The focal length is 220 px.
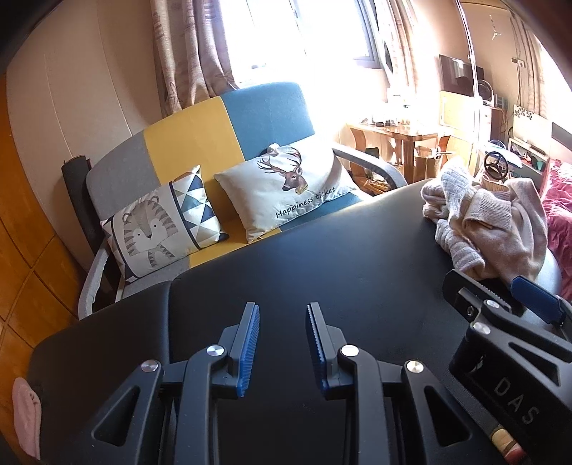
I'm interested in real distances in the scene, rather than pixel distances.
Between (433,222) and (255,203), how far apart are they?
58.6cm

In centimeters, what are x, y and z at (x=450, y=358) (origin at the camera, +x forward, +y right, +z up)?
(21.0, 23.1, -14.7)

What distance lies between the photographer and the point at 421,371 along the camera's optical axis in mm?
60

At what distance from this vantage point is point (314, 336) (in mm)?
90

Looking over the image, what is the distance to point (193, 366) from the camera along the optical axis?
67mm

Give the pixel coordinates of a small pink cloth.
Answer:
(26, 415)

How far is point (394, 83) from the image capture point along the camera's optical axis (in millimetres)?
1040

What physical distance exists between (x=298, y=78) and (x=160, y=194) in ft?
3.254

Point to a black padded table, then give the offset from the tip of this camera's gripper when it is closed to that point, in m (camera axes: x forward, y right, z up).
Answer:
(321, 257), offset (0.281, 0.074, 0.023)

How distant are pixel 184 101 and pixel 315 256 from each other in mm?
972

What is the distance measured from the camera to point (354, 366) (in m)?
0.069

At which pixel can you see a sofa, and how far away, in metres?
(200, 133), 0.776 metres

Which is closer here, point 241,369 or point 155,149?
point 241,369

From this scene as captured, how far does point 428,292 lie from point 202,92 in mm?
1122

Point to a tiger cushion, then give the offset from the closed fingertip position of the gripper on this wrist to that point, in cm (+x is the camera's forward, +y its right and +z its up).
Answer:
[161, 229], offset (62.6, -46.5, 11.9)

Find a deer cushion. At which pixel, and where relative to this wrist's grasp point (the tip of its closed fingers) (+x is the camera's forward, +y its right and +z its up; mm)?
(286, 185), offset (666, 14, 279)

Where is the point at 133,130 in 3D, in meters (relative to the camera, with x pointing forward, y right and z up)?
(0.818, -0.768, 0.625)

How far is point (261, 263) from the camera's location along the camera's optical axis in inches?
17.26

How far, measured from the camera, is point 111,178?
72.5 cm

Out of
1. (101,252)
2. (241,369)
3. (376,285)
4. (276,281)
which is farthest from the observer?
(101,252)

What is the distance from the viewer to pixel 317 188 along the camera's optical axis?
830 mm

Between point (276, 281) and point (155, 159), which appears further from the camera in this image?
point (155, 159)
